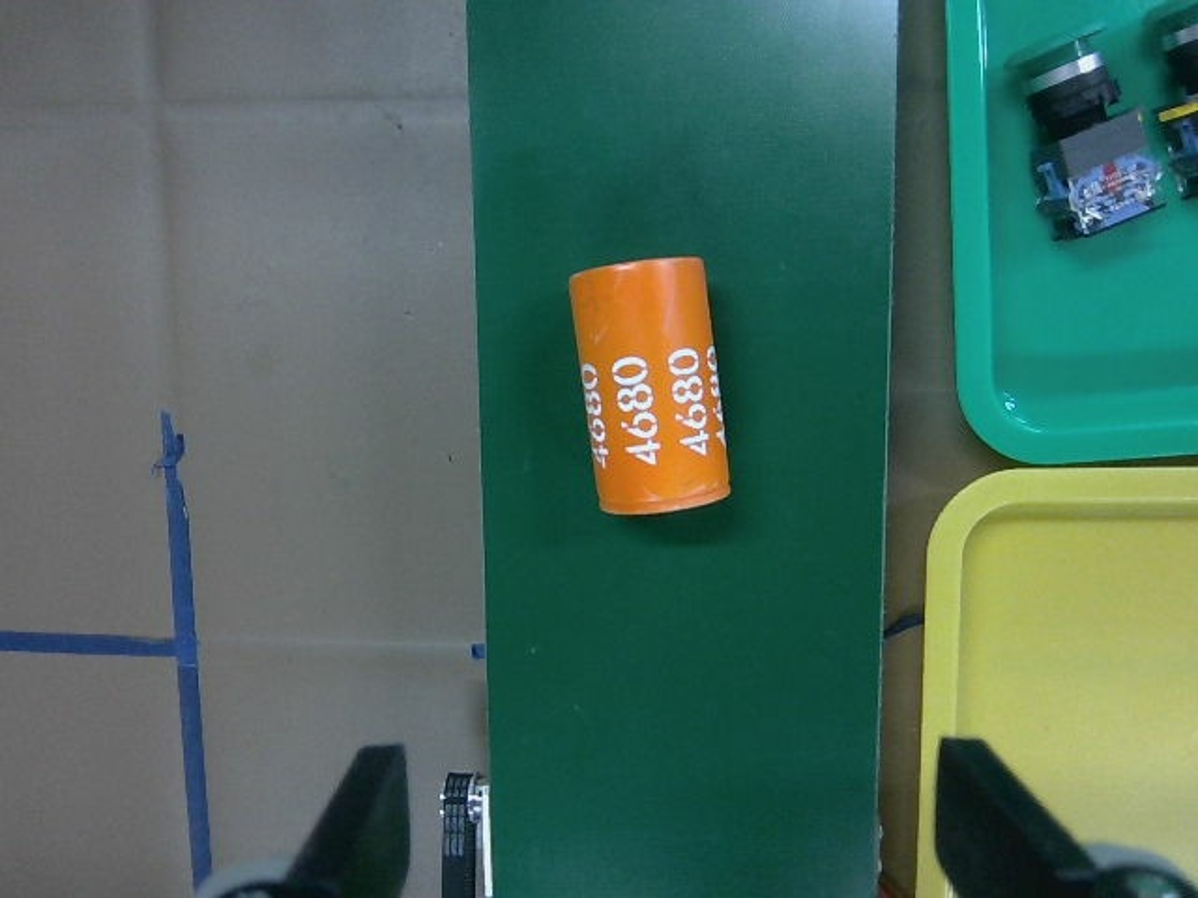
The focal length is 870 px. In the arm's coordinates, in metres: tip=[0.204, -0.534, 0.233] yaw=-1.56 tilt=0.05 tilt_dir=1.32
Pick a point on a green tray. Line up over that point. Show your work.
Green tray: at (1075, 328)
Spot straight below the gripper: (657, 570)
Offset right in the picture: about 0.181 m
Offset up in the picture: about 0.090 m
Picture right, in the arm's axes = (cos(yaw), sin(yaw)) = (cos(-1.56), sin(-1.56)) = (0.011, -1.000)
Picture up, in the arm's axes = (-sin(yaw), cos(yaw)) = (1.000, 0.011)
Move = offset right * picture right + offset up * picture up = 0.181 * (0.011, -1.000) + 0.090 * (1.000, 0.011) = (0.092, -0.180) m
Goal = tip + move = (0.204, -0.534) + (0.092, -0.180) = (0.296, -0.714) m
Length of the move = sqrt(0.092^2 + (-0.180)^2) = 0.202 m
Already lined up (within 0.02 m)? 0.202 >= 0.02, so no
